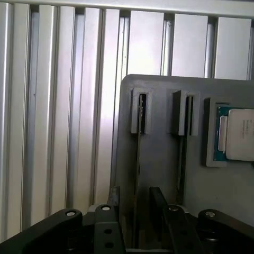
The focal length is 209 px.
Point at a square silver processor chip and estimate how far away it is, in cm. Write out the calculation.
Location: (247, 134)
Endpoints: (248, 161), (251, 109)
Apparent span = √((251 − 248)² + (161 − 109)²) = 52 px
Actual span ≈ 4.3 cm
Distance from the camera = focal length × actual span ÷ apparent span = 209 × 4.3 ÷ 52 = 17.3 cm
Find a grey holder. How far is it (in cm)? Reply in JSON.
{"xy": [162, 105], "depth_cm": 18.0}
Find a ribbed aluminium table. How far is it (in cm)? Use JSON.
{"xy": [46, 105], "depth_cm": 18.8}
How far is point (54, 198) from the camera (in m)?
0.191
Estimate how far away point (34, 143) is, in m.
0.189
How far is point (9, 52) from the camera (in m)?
0.185
